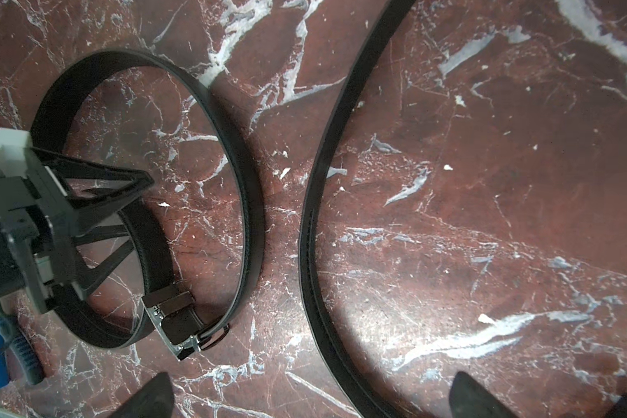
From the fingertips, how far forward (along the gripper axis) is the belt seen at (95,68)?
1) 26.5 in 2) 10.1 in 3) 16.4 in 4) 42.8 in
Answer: 2
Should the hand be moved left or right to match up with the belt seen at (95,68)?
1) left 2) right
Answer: 1
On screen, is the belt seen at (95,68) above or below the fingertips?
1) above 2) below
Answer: 1
